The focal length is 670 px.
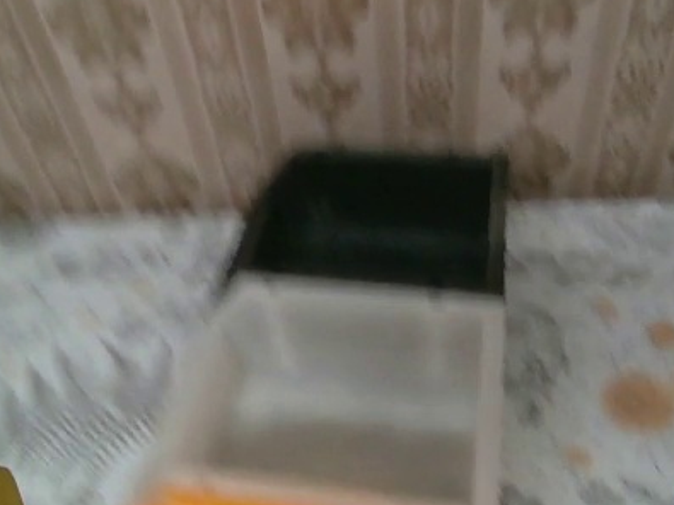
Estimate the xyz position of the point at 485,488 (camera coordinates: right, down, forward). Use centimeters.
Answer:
(6.2, 9.8, 27.6)

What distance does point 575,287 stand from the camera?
0.441 metres

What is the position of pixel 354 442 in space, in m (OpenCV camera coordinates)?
(0.010, 0.108, 0.380)

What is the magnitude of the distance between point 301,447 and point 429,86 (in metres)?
0.250

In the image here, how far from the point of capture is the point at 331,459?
37.4 cm

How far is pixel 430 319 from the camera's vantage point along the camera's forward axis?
0.348m

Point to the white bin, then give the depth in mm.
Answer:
(357, 429), 386 mm

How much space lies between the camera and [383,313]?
351 millimetres

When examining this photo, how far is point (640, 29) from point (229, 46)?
266mm

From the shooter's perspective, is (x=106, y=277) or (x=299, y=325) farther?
(x=106, y=277)

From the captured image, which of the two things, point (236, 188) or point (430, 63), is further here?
point (236, 188)

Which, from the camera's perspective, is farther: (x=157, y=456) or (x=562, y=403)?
(x=562, y=403)

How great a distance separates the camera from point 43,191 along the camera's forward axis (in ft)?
1.745

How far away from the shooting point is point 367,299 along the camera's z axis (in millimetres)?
350

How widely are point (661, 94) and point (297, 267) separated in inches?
10.99

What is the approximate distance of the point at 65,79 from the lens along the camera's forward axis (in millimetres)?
458

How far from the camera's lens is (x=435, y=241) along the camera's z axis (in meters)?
0.474

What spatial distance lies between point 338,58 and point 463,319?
200 millimetres
